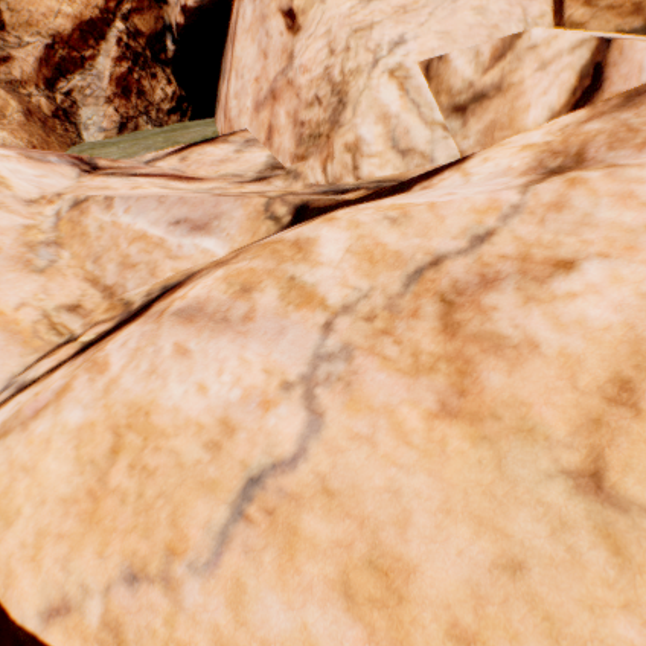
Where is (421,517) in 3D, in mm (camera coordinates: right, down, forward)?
(562, 1074, 2850)

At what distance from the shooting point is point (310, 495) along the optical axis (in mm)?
3152

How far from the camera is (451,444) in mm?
3033

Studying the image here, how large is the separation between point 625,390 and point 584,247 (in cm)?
104

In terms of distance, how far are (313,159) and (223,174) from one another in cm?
219

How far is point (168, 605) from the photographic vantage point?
3141 mm

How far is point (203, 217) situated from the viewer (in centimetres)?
685

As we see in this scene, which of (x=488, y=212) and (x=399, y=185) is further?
(x=399, y=185)

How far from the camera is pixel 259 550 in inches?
120

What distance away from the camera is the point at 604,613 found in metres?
2.35

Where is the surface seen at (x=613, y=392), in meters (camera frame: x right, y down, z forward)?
(1.63, 0.38, 2.70)

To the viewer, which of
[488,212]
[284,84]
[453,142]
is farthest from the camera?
[284,84]

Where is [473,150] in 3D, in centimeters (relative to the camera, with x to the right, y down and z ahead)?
(202, -233, 622)

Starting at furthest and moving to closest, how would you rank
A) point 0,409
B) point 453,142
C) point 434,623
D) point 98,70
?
point 98,70 → point 453,142 → point 0,409 → point 434,623

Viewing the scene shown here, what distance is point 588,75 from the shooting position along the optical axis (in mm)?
5124

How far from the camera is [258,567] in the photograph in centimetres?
301

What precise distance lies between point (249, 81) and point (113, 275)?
252 inches

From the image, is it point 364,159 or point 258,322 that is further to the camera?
point 364,159

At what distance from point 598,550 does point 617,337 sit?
1.16m

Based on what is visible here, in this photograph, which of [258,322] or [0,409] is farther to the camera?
[0,409]

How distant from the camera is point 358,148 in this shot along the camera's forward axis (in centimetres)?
705

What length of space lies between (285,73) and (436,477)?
27.9ft

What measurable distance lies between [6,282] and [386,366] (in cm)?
582
